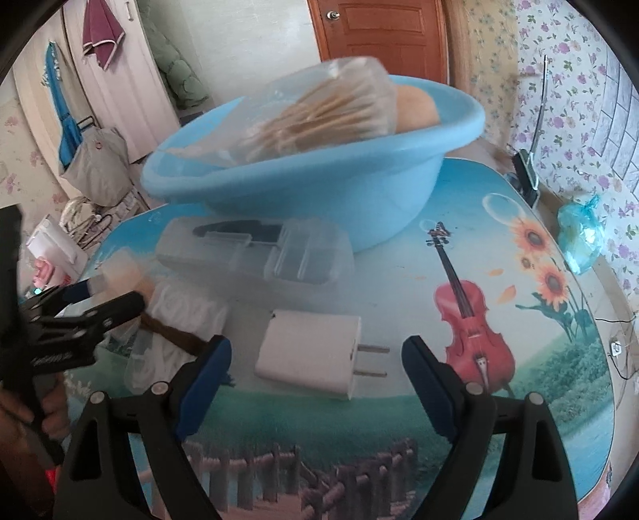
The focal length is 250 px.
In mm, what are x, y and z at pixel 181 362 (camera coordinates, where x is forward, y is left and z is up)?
(108, 70, -48)

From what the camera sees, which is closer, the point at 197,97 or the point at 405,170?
the point at 405,170

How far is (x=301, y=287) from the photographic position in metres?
0.09

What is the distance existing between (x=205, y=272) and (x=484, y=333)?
0.15 m

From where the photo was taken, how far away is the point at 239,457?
9.5 centimetres

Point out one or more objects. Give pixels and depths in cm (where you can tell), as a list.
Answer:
- clear compartment box (256, 256)
- blue plastic bag (579, 236)
- brown band (174, 336)
- stand (527, 176)
- white plug adapter (308, 356): 10.8 cm
- light blue basin (320, 188)

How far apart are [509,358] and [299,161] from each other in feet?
0.47

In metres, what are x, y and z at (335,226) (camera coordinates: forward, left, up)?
(0.097, -0.008, 0.018)

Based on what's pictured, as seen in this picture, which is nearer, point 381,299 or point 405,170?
point 405,170

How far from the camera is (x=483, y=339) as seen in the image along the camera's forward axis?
0.11 meters

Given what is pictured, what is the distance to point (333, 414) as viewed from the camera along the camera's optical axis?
4.13 inches

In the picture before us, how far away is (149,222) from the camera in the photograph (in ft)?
0.89

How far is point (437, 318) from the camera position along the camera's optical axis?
126mm

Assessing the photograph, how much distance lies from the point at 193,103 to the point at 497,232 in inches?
50.96

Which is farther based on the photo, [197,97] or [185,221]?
[197,97]

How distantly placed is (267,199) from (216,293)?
0.06 metres

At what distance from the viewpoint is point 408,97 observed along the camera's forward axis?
3.18 inches

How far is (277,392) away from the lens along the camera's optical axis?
4.58 inches
